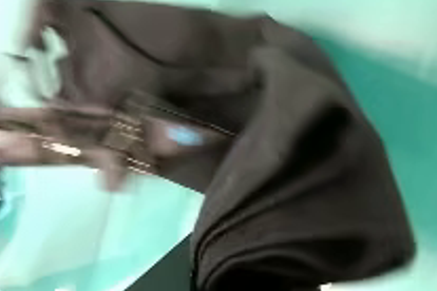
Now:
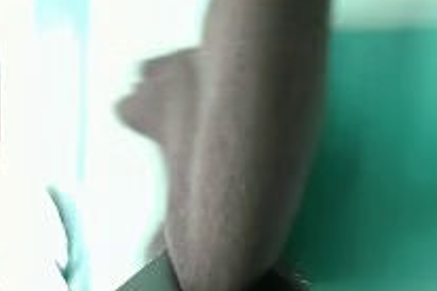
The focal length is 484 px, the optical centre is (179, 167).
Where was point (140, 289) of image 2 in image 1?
on the gripper
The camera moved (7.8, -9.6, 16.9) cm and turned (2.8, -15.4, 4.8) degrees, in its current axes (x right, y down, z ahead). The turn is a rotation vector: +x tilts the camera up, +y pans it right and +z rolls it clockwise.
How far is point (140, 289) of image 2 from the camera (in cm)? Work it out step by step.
Match in image 1: it moves with the camera, so can't triangulate
Estimated depth ≈ 12.0 cm
